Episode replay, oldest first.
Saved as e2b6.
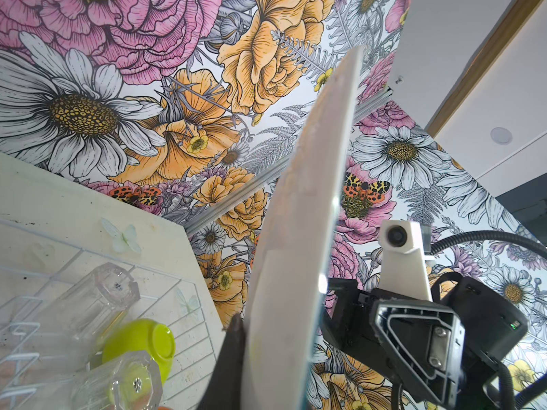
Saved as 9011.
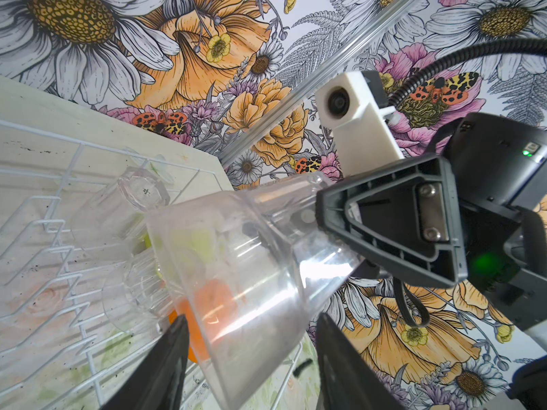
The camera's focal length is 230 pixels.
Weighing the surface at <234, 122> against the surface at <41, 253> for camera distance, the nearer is the surface at <41, 253>.
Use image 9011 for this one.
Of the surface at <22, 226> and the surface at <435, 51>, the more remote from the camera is the surface at <435, 51>.
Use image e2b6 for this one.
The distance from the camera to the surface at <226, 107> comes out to 22.3 in.
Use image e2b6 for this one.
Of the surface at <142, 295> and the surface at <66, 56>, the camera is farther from the surface at <142, 295>.
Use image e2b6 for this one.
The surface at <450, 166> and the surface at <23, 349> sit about 43.3 in from each other.
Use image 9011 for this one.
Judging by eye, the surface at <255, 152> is 33.6 in from the camera.
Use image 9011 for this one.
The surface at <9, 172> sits 9.6 in from the camera.
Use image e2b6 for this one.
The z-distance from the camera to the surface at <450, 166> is 32.8 in.
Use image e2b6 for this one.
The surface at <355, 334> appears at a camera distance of 9.8 in.
